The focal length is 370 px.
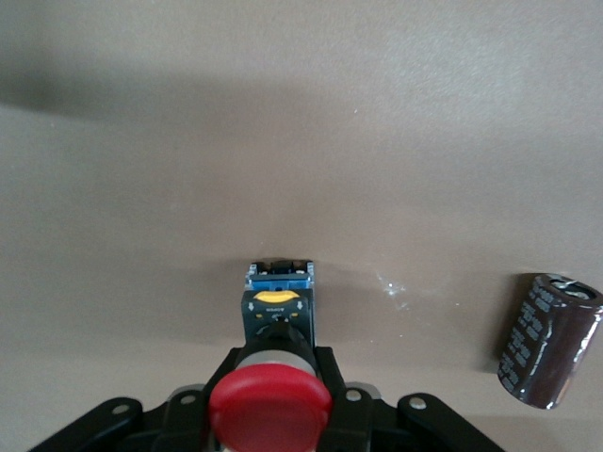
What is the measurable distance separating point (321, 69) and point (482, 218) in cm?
9.9

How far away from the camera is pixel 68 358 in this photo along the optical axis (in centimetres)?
19.0

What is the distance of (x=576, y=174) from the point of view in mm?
162

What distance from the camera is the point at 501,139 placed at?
156mm

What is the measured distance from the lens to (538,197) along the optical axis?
166 mm

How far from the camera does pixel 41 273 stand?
17.2 centimetres

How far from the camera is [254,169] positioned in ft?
0.516

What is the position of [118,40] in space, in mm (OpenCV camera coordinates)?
(-71, -72, 138)

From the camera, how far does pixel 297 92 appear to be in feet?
0.481

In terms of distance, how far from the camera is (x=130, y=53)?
0.139 metres

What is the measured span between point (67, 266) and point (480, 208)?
19.5 centimetres

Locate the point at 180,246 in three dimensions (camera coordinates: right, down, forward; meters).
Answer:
(-0.057, 0.007, 0.169)

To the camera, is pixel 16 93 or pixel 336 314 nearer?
pixel 16 93

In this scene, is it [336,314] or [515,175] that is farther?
[336,314]

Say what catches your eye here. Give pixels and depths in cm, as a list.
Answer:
- red button (270, 406): 10.1 cm
- dark brown capacitor (547, 339): 16.6 cm

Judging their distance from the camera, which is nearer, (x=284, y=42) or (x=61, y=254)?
(x=284, y=42)

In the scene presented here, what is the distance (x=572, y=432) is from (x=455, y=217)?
16.9 cm

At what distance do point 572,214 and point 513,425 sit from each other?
134 mm
